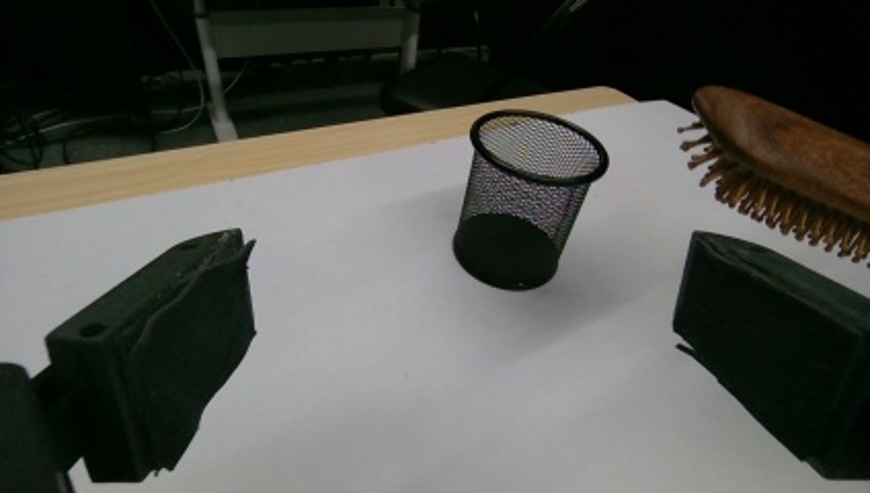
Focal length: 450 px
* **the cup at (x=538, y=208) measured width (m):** 0.075
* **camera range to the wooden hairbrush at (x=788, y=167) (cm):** 17.9
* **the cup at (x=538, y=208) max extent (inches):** 5.0
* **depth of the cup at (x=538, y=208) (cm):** 27.4
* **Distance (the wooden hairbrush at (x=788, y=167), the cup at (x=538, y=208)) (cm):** 12.4
